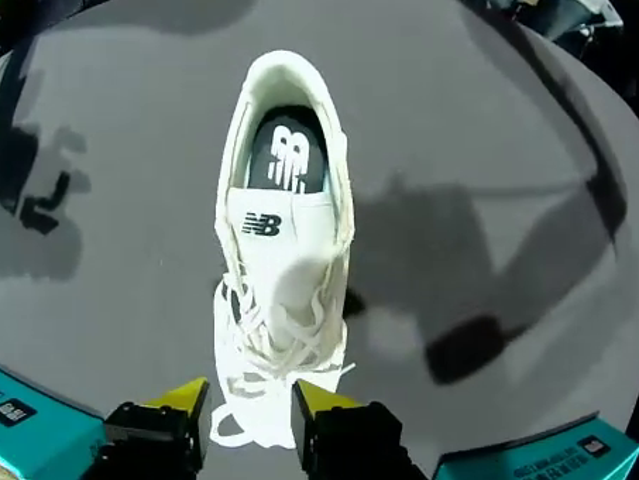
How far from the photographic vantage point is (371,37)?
0.28 meters

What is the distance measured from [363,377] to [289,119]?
23.3 centimetres

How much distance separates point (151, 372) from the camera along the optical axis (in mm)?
243

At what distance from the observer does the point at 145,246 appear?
253mm

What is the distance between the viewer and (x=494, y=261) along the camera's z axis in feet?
0.90

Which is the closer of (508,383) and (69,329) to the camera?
(69,329)

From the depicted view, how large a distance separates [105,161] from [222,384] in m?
0.26

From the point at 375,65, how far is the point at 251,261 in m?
0.25

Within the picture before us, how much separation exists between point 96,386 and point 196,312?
0.17m

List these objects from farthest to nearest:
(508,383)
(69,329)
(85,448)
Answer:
1. (508,383)
2. (69,329)
3. (85,448)

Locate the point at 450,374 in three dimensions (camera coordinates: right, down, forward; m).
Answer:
(0.139, 0.129, 0.261)

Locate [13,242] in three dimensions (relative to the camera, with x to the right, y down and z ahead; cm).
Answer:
(-40.0, -1.3, 24.0)

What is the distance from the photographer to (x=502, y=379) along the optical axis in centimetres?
26.4

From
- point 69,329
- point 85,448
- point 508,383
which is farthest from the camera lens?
point 508,383

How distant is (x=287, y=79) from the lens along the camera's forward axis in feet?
0.55

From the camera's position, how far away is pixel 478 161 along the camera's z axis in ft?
0.92

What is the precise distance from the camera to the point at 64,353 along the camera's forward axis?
23.5 cm

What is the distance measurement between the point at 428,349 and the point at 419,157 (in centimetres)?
18.3

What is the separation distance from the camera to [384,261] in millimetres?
265

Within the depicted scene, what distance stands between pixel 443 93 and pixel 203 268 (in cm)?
31.2

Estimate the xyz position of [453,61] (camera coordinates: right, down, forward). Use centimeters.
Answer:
(17.1, -21.7, 28.9)

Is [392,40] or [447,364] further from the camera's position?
[392,40]
